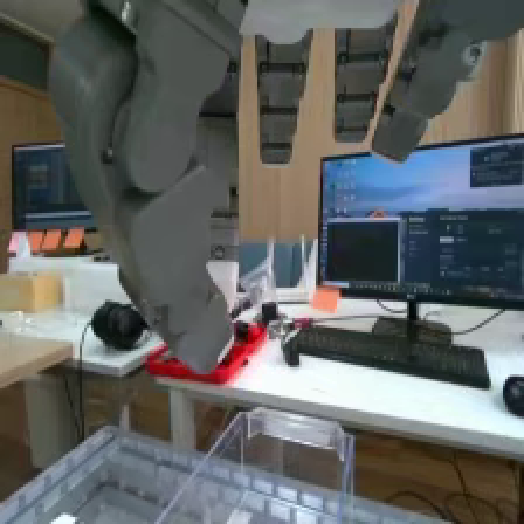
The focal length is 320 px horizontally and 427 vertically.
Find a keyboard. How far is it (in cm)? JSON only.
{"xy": [454, 363], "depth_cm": 68.2}
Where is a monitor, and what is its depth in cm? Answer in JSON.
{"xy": [45, 192], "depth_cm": 154.9}
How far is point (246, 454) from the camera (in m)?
0.293
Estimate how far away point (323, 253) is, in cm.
99.8
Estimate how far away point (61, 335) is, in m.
0.999
